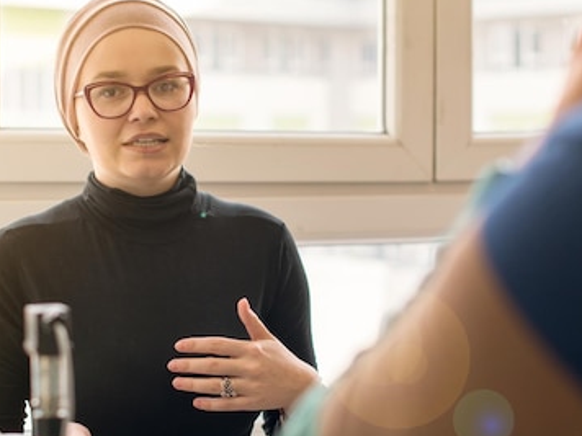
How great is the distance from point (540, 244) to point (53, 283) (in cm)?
130

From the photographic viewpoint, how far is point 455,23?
254 cm

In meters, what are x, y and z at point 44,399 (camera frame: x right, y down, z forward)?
(-0.19, 0.14, 0.84)

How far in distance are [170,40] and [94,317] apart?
1.52 feet

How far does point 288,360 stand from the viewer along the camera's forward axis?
1593 mm

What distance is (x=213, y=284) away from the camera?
1.77m

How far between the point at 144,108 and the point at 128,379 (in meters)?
0.42

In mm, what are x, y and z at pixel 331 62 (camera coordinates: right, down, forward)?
(90, -353, 2502)

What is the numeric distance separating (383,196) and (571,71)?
1866 mm

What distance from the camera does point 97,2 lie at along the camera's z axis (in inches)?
70.3

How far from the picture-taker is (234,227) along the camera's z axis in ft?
6.04

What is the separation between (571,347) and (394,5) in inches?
81.2

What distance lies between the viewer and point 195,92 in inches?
70.5

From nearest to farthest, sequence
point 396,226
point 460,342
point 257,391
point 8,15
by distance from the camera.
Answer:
point 460,342 < point 257,391 < point 8,15 < point 396,226

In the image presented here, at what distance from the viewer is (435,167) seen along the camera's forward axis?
2.53 m

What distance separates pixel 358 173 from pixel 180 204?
72cm

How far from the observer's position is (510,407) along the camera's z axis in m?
0.50

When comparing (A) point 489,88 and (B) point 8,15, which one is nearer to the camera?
(B) point 8,15

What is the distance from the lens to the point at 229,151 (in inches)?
89.2

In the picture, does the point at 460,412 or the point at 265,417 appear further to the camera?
the point at 265,417

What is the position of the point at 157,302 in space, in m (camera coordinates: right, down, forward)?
(-0.21, 0.13, 1.72)

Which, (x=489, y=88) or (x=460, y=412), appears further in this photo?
(x=489, y=88)

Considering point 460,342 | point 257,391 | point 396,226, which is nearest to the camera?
point 460,342
